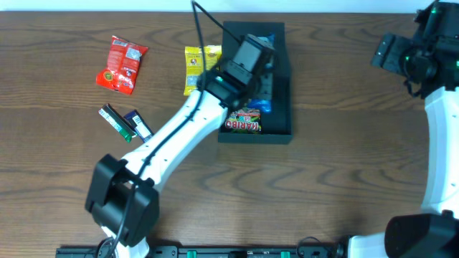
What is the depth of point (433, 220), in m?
0.392
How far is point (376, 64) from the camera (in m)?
0.665
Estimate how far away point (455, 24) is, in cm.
48.8
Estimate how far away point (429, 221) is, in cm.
39.3
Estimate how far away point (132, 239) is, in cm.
45.8
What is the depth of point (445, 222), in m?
0.392
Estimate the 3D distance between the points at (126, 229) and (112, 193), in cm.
5.6
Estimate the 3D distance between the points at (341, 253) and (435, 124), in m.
0.363
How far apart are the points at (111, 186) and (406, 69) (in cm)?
53.7
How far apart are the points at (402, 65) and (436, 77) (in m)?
0.147
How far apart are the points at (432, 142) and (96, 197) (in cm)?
48.2
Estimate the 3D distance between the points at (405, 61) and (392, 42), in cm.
5.5
